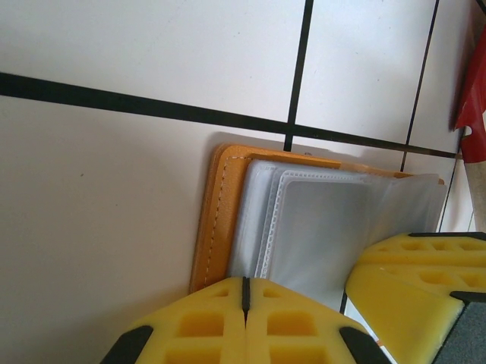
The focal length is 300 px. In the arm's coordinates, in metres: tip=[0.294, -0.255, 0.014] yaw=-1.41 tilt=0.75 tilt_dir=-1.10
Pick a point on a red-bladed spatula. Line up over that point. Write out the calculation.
Red-bladed spatula: pixel (471, 114)
Where the gripper would land: (230, 282)
Offset right in the picture ≈ 0.210 m
Offset up in the picture ≈ 0.051 m
Picture right, in the arm's axes = (cos(yaw), sin(yaw)) = (cos(-1.41), sin(-1.41)) = (0.160, -0.987)
Picture up, in the arm's axes = (-sin(yaw), cos(yaw)) = (0.987, 0.160)
Move = offset right · picture right + offset up · picture up = 0.210 · (0.160, -0.987) + 0.051 · (0.987, 0.160) = (0.084, -0.199) m
Target = tip + move = (0.294, -0.255) + (0.084, -0.199) = (0.378, -0.454) m
Distance to move = √(0.084² + (-0.199)²) = 0.216 m
Already lined up (within 0.02 m)? 0.216 ≥ 0.02, so no
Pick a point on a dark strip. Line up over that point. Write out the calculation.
Dark strip: pixel (301, 54)
Where the gripper would land: (230, 282)
Offset right in the picture ≈ 0.030 m
Offset up in the picture ≈ 0.073 m
Picture right, in the arm's axes = (cos(yaw), sin(yaw)) = (cos(-1.41), sin(-1.41)) = (0.160, -0.987)
Picture up, in the arm's axes = (-sin(yaw), cos(yaw)) = (0.987, 0.160)
Move = offset right · picture right + offset up · picture up = 0.030 · (0.160, -0.987) + 0.073 · (0.987, 0.160) = (0.077, -0.018) m
Target = tip + move = (0.294, -0.255) + (0.077, -0.018) = (0.371, -0.273) m
Distance to move = √(0.077² + (-0.018)²) = 0.079 m
Already lined up (within 0.02 m)? 0.079 ≥ 0.02, so no
